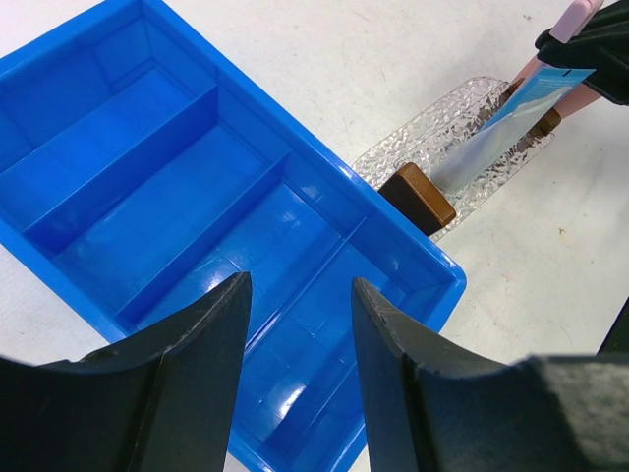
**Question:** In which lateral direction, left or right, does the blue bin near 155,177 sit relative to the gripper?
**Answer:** Left

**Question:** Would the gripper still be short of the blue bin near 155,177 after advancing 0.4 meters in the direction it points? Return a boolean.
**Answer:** False

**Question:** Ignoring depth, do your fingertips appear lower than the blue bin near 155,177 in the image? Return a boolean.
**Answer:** True

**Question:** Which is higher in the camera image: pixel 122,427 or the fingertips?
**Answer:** The fingertips

